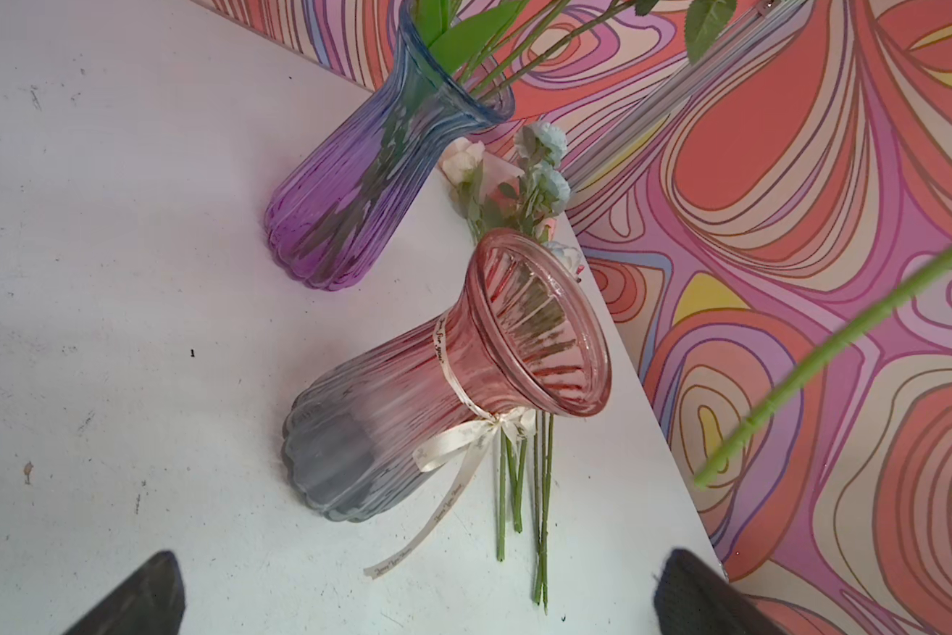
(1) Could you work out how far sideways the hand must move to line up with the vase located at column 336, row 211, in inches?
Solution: left by 2.4 in
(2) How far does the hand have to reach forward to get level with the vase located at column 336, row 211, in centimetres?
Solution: ~31.6 cm
